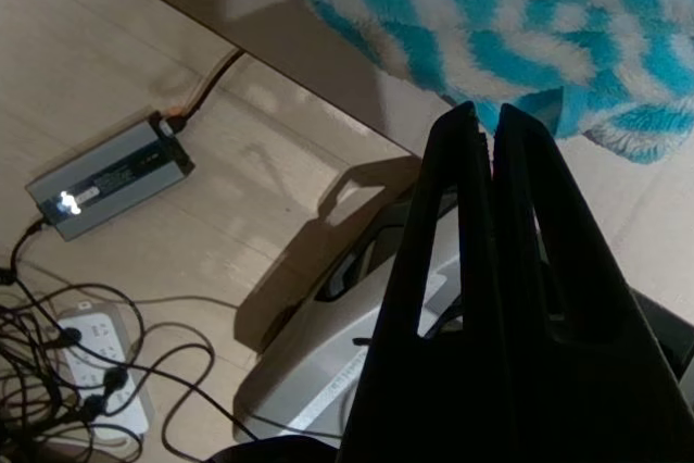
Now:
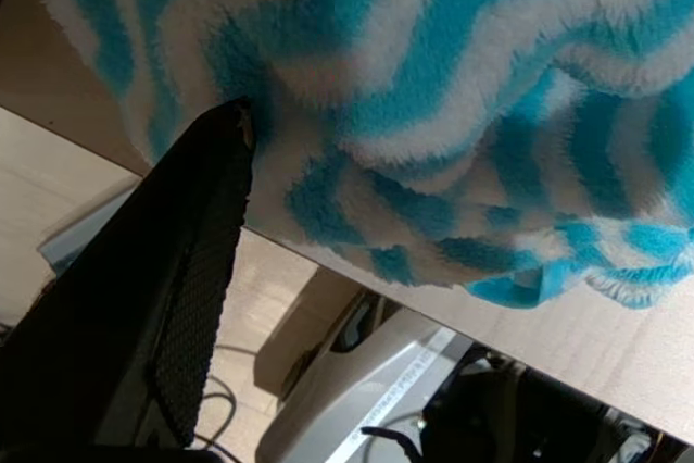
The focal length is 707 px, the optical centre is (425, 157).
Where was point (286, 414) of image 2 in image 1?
[264, 364]
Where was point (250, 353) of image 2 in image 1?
[231, 307]
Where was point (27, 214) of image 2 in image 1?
[16, 153]
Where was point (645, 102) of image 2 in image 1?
out of view
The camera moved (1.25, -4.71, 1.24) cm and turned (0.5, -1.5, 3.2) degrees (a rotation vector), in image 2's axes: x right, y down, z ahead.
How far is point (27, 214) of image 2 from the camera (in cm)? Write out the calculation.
Same point in image 1: (16, 153)
Lens distortion: small
Without the rotation = (16, 153) rotated by (-0.5, 1.5, -3.2) degrees = (41, 181)
Shift in y = 181 - 214 = -33 px
Pixels from centre = 181 - 157 = 24 px
Depth = (focal length * move down - pixels from centre * move ahead) / shift = (707 * (-4.71) - 24 * 1.24) / (-33) = (-3329.97 - 29.76) / (-33) = -3359.73 / (-33) = 101.8 cm
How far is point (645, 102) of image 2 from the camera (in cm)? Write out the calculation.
Same point in image 1: out of view, so can't triangulate
Depth by eye: about 13.7 cm
